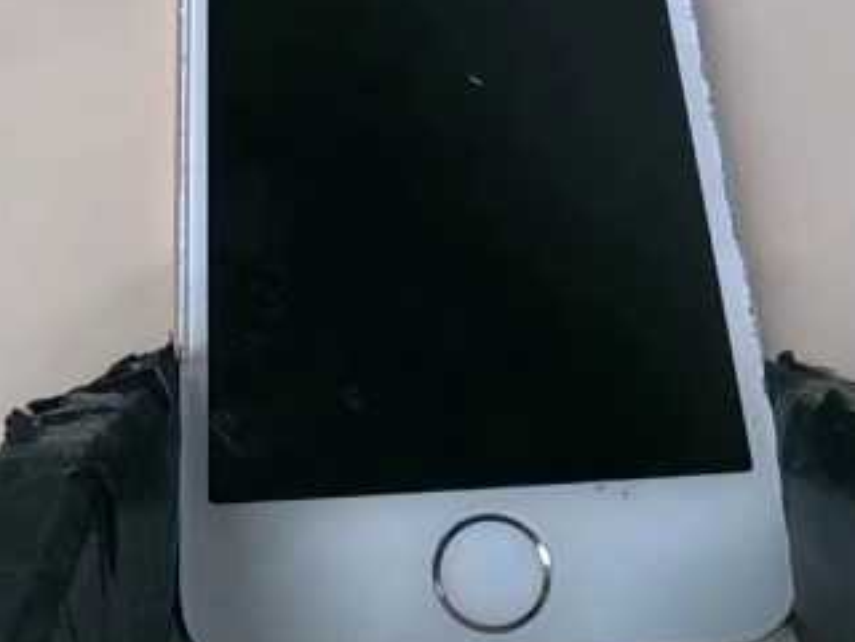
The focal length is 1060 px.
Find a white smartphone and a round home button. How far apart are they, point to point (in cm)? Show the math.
White smartphone: pixel (476, 421), depth: about 10.0 cm
Round home button: pixel (490, 563), depth: about 9.5 cm
Difference across the image: about 1.2 cm
Depth difference = 10.0 - 9.5 = 0.5 cm
Distance = sqrt(difference across the image^2 + depth difference^2) = sqrt(1.2^2 + 0.5^2) = 1.3 cm
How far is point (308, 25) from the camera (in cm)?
11.6
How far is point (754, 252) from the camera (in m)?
0.116
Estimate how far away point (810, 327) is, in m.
0.113
